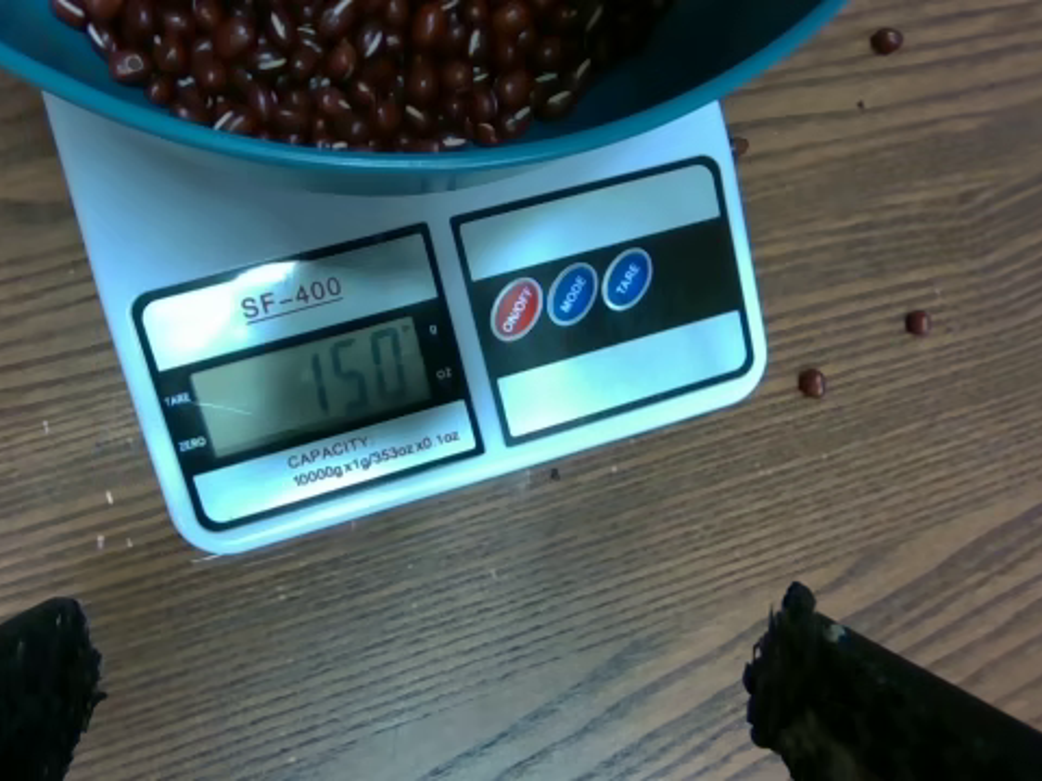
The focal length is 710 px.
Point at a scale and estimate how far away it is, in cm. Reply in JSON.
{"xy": [383, 348], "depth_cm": 16.3}
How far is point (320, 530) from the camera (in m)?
0.18
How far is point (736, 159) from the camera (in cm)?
19.5
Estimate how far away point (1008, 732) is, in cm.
6.2
